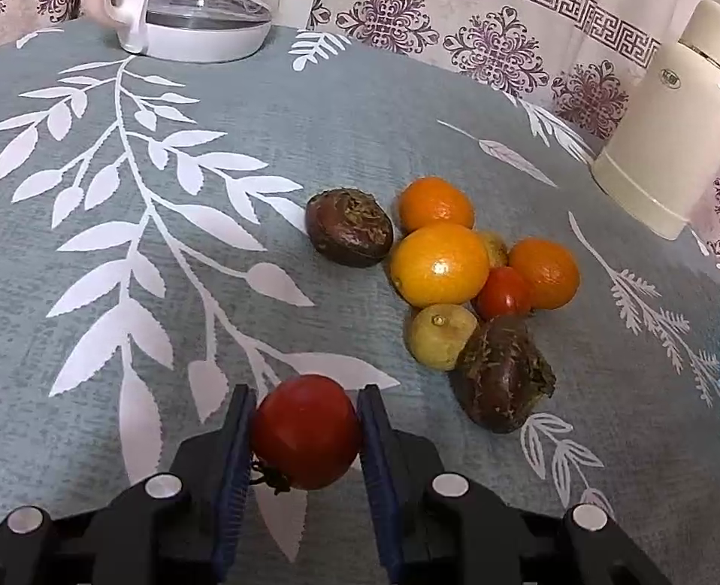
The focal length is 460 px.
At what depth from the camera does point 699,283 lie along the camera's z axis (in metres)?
0.357

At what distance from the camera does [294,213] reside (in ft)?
0.726

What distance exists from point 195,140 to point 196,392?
16.1cm

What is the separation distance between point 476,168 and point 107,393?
28.6 centimetres

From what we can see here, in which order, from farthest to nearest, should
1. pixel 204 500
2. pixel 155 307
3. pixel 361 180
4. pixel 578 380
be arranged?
pixel 361 180, pixel 578 380, pixel 155 307, pixel 204 500

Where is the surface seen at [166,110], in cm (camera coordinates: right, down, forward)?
(-11.8, -11.5, 25.5)

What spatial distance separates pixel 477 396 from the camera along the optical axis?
15.7 cm

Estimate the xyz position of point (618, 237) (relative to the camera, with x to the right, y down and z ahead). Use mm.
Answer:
(218, -44, 342)

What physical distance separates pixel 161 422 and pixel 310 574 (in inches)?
2.50

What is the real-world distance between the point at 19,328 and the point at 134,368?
4.5cm

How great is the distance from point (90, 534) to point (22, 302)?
11.0cm

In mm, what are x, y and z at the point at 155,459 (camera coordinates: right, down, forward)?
(-58, 49, 118)

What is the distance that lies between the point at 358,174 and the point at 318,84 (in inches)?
5.45

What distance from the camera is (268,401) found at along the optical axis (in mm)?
108

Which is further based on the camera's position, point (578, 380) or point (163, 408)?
point (578, 380)

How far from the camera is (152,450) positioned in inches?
4.72

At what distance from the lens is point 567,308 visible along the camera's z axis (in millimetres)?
243

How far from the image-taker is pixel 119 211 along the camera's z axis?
7.20 inches

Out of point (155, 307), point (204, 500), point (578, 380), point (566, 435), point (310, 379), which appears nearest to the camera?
point (204, 500)

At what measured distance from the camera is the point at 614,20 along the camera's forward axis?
0.509 m

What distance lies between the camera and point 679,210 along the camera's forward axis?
390 millimetres

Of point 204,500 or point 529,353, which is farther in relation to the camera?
point 529,353

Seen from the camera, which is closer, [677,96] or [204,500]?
[204,500]
